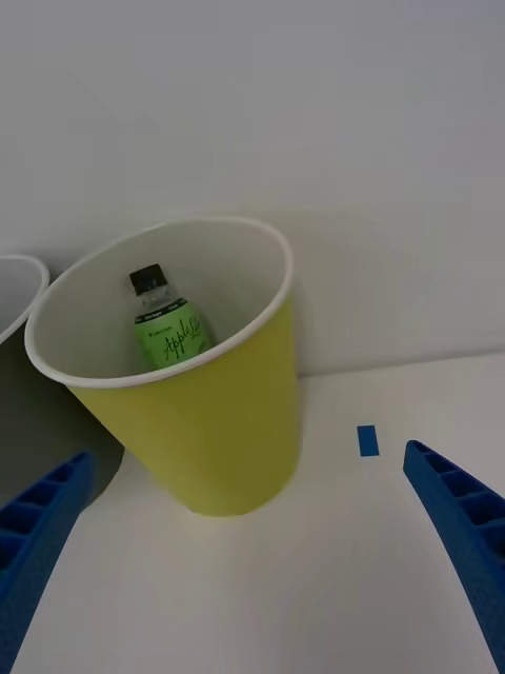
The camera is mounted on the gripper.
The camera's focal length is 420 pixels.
Depth-wise, of the spot at (279, 249) and the spot at (300, 374), the nearer is the spot at (279, 249).
The real-world distance between the spot at (56, 347) and the spot at (345, 638) is approximately 314 mm.
Of the spot at (350, 512) and the spot at (164, 657), the more distant from the viewpoint is the spot at (350, 512).
The 3D distance between the spot at (350, 512) and the spot at (164, 657) comes to 196 mm.
Looking through the camera, the spot at (56, 347) is about 318 mm away.
The camera sees the spot at (345, 638) at a depth of 310 mm.
